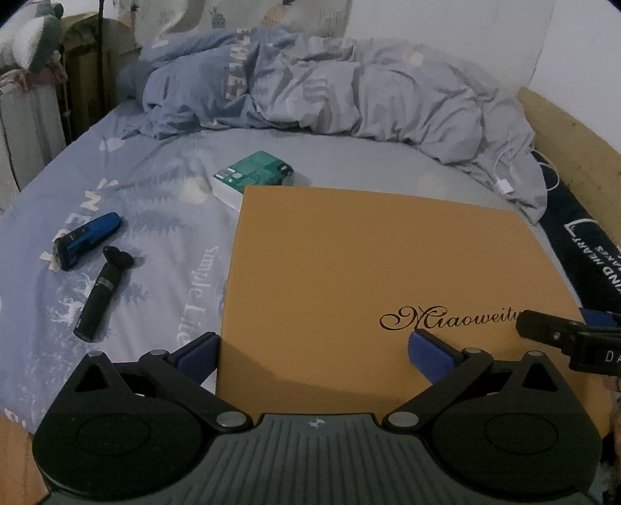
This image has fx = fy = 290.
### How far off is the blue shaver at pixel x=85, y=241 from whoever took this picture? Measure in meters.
0.36 meters

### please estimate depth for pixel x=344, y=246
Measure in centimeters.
18 centimeters

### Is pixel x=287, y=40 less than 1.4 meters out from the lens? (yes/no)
yes

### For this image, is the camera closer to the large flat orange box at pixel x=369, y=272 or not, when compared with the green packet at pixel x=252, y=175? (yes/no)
yes

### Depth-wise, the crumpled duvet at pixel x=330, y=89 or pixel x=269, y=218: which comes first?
pixel x=269, y=218

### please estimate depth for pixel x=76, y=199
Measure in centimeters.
44 centimeters

